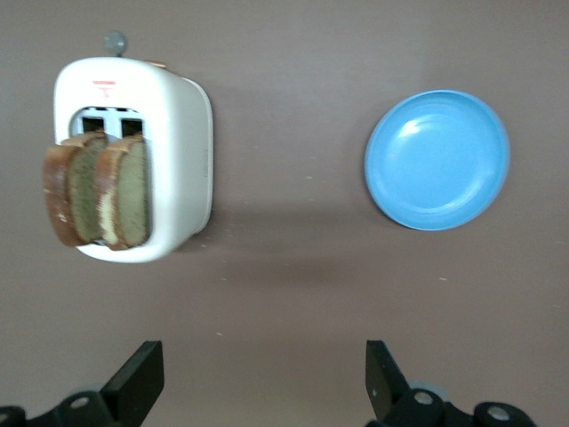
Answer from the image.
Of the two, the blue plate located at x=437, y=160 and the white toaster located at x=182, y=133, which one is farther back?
The blue plate is deeper.
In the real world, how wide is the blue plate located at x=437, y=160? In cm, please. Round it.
About 20 centimeters across.
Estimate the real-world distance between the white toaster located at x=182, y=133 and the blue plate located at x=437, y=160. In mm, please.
My estimate is 359 millimeters.
